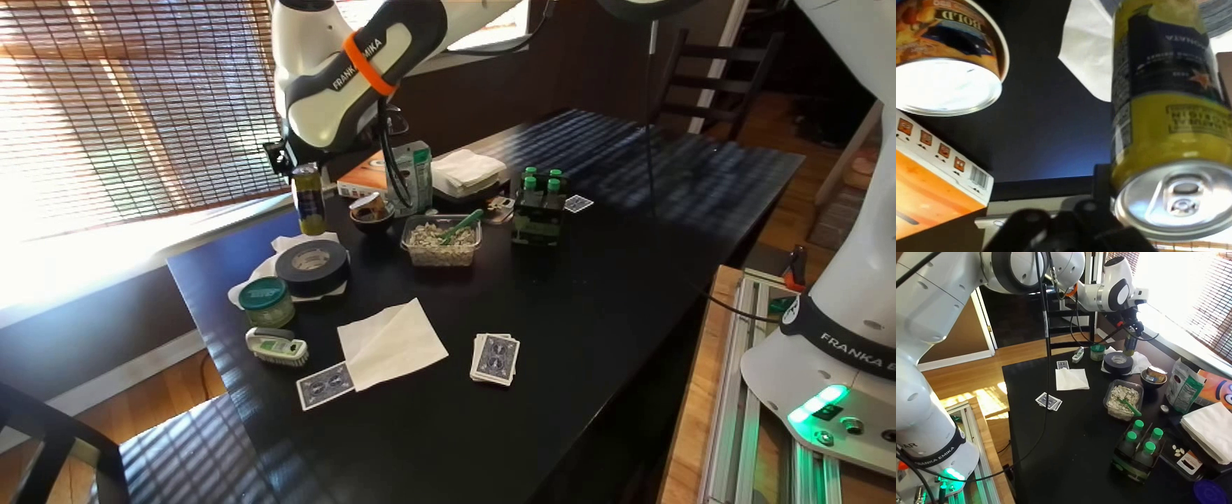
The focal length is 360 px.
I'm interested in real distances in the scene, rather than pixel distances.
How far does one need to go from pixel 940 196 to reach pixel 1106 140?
0.227m

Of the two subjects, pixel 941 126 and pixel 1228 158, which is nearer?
pixel 1228 158

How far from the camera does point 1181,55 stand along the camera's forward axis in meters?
0.157

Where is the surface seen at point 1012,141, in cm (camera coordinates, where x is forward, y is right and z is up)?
(48.7, -6.7, -2.1)

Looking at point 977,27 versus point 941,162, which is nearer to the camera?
point 977,27

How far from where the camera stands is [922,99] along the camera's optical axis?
0.302 m

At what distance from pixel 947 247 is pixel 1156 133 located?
47.50 inches

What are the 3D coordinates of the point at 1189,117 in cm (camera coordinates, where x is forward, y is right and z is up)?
(13.3, 4.8, 0.3)

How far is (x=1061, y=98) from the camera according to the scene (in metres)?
0.425

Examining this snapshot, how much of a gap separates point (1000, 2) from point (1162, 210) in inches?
10.46

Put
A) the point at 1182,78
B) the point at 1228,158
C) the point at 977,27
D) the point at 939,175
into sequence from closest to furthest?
the point at 1228,158 → the point at 1182,78 → the point at 977,27 → the point at 939,175

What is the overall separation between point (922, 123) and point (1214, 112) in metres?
0.401

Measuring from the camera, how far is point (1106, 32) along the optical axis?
1.165 ft

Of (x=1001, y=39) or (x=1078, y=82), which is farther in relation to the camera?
(x=1078, y=82)

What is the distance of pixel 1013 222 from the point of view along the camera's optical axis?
0.372 feet

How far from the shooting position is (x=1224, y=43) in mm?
323

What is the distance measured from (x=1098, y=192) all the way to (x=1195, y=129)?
0.142 ft

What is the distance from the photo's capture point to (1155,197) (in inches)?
5.31

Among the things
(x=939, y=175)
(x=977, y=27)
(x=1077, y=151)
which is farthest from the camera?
(x=1077, y=151)

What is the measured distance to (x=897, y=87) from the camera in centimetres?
28.2

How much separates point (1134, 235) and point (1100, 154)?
1.336 ft

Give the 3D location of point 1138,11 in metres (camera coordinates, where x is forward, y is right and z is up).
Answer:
(0.190, 0.040, 0.061)

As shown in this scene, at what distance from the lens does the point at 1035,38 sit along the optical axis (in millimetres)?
367
